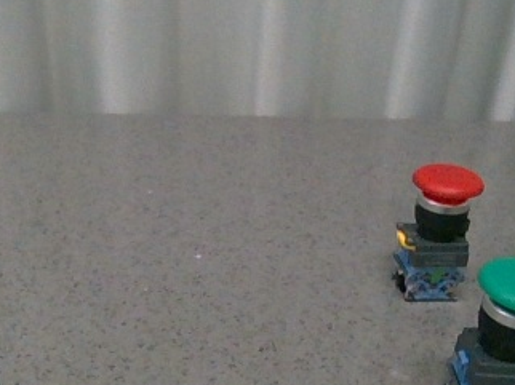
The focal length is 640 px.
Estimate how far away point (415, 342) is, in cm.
35.1
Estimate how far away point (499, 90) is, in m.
0.664
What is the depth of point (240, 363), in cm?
33.4
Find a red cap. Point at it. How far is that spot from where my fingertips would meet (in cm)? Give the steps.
Where the fingertips would meet: at (248, 373), depth: about 10.2 cm
Red cap: at (447, 182), depth: about 35.3 cm
Ahead = object depth - fingertip depth = 35.3 - 10.2 = 25.1 cm
Right of the fingertips: about 13.2 cm
Down from the fingertips: about -5.3 cm
Distance = sqrt(ahead^2 + right^2 + down^2) = sqrt(25.1^2 + 13.2^2 + (-5.3)^2) = 28.9 cm
